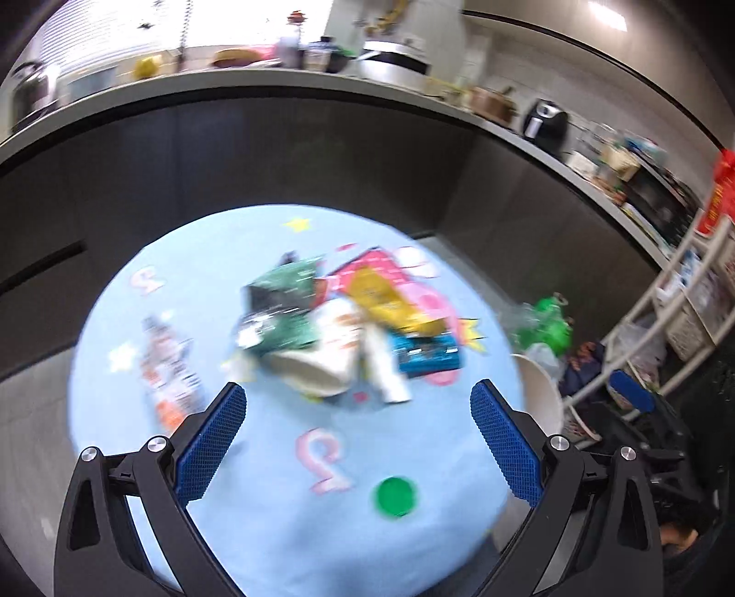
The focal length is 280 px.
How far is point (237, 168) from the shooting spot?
27.23 inches

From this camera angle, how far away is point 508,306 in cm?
138.0

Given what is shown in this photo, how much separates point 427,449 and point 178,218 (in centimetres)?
84.6

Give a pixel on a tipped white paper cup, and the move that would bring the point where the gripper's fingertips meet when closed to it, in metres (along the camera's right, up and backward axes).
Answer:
(317,363), offset (-0.034, -0.008, -0.089)

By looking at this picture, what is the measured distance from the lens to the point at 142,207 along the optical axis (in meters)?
0.569

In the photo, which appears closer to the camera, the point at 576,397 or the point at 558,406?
the point at 558,406

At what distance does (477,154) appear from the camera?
4.038 ft

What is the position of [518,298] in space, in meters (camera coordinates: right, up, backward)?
(0.839, 0.057, -1.339)

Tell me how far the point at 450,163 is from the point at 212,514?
4.970 ft

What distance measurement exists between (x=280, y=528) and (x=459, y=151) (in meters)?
1.529

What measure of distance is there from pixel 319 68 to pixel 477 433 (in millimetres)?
1126

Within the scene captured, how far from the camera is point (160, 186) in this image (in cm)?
56.8

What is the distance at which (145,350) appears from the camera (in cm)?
22.7

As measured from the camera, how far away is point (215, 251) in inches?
13.61

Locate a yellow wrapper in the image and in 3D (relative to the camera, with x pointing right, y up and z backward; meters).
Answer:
(386, 299), at (0.027, 0.010, -0.299)

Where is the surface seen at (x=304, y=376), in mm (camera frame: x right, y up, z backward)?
(-48, -58, -234)

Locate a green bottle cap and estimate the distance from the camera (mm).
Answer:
(395, 496), 200 mm

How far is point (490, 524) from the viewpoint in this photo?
0.189 m

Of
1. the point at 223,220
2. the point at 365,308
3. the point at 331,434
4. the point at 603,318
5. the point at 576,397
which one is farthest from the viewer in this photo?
the point at 603,318

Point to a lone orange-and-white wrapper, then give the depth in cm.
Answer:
[168, 368], 20.6 cm

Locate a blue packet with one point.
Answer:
(427,354)

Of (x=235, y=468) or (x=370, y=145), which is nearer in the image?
(x=235, y=468)
